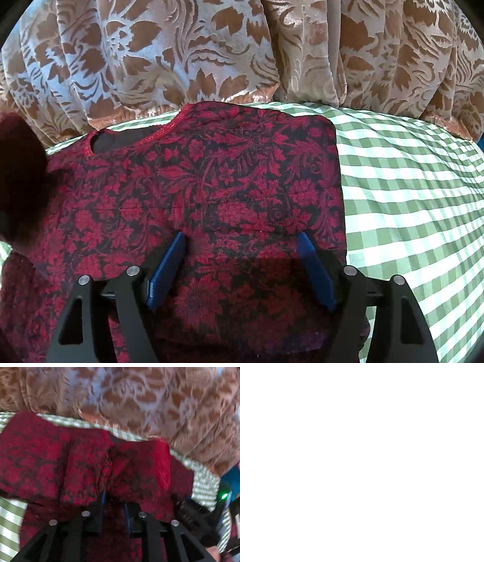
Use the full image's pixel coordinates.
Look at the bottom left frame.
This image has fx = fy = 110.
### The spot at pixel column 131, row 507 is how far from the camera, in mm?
92 millimetres

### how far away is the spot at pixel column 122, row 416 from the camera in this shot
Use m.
0.330 metres

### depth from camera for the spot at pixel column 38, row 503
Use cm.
11.2 centimetres

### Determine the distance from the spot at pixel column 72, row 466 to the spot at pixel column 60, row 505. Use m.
0.069 metres

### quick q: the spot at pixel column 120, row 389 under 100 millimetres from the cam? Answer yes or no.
no

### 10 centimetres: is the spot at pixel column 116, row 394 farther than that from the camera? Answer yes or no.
yes

